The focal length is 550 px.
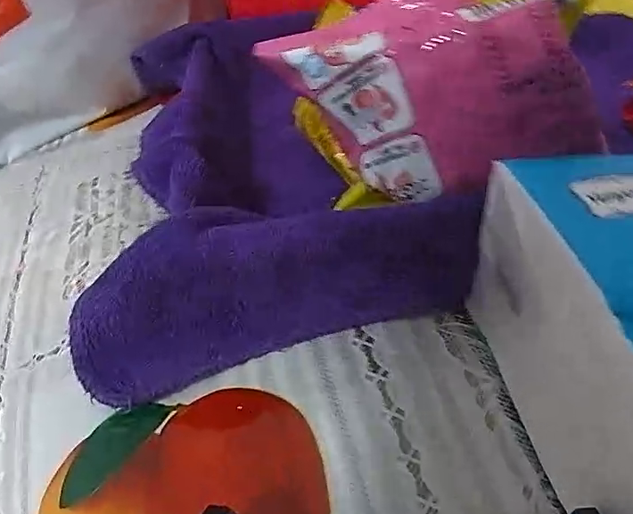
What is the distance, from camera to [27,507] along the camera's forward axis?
0.419 feet

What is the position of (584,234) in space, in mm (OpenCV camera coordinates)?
(55, -7, 106)

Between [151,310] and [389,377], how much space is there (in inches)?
2.69

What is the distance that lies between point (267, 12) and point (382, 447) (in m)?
0.262

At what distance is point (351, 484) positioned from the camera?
12.7 cm

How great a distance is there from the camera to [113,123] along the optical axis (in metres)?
0.290

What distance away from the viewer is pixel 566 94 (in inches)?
5.46

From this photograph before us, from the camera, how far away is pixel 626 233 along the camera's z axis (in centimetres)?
10.4

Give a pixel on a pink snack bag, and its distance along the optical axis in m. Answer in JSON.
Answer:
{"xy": [439, 103], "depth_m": 0.139}

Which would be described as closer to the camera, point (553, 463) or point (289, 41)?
point (553, 463)

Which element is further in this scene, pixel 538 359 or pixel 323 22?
pixel 323 22

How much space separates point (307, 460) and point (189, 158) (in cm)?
10.2

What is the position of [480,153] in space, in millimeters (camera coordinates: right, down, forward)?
(44, -29, 145)

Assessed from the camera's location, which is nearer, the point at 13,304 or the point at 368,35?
the point at 368,35

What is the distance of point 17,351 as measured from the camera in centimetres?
17.1

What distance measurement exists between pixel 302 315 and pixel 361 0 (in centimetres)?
23.3

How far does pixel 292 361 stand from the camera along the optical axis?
0.517 ft

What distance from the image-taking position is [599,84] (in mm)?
291
